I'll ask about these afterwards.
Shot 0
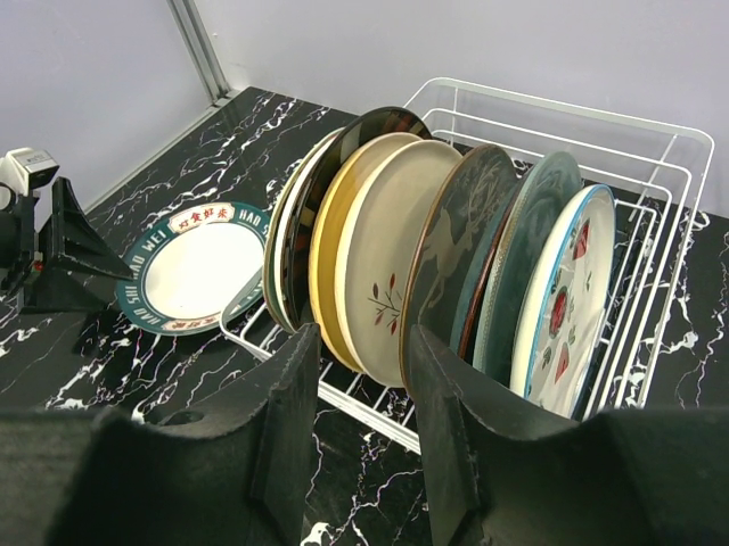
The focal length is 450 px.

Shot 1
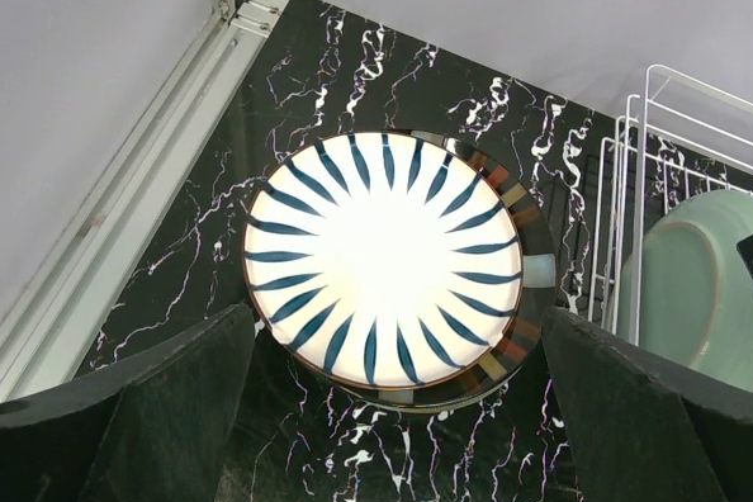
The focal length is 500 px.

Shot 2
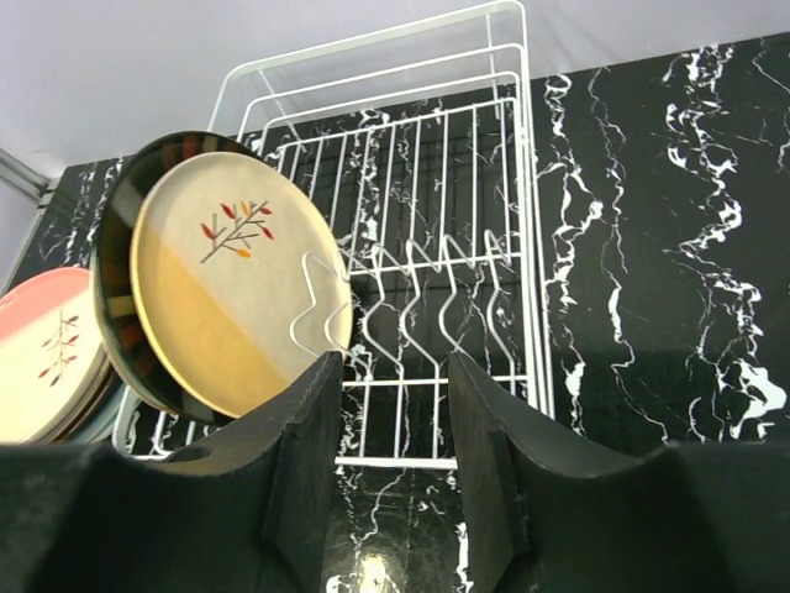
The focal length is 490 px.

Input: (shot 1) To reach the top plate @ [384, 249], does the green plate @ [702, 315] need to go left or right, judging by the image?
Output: Left.
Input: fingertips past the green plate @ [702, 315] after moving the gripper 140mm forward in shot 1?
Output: Yes.
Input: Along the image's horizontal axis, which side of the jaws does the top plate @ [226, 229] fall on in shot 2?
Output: Left.
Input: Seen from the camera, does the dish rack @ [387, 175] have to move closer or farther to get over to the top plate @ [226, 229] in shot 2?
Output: Closer.
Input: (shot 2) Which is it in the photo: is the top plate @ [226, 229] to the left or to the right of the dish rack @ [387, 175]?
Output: Left.
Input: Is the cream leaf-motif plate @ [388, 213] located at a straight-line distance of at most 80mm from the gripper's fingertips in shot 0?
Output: No.
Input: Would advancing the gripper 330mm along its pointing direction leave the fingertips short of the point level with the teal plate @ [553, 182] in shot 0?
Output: No.
